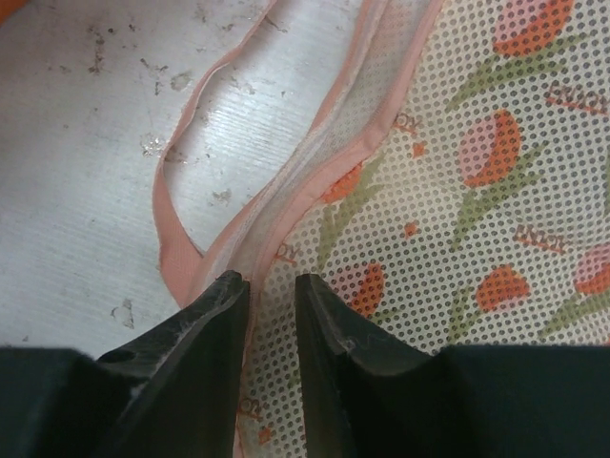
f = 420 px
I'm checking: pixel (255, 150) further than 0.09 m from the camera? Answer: Yes.
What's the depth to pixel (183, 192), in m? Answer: 0.189 m.
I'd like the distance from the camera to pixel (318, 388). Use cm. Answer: 8.8 cm.
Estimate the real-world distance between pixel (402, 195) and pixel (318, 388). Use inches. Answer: 3.6 in.
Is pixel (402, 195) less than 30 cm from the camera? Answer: Yes.
